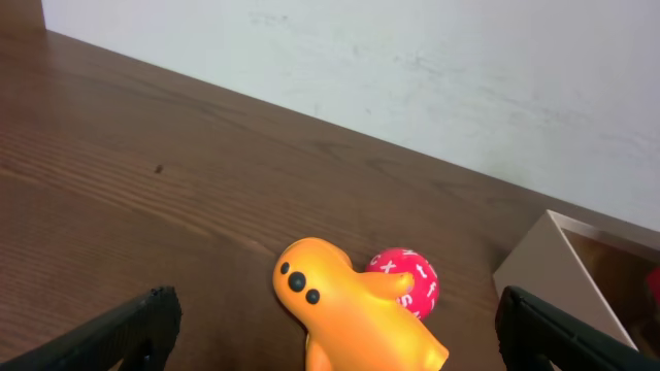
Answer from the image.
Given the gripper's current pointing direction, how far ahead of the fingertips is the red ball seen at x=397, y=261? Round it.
6 inches or so.

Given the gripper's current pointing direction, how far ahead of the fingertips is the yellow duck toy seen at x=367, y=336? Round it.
3 inches or so.

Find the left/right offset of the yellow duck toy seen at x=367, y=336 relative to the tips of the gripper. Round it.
Should be 1 inch right.

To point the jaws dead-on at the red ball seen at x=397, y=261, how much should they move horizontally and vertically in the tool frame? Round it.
The gripper should go 2 inches right and 4 inches down.

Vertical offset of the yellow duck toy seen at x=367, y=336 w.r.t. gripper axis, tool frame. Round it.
Go 4 inches down.

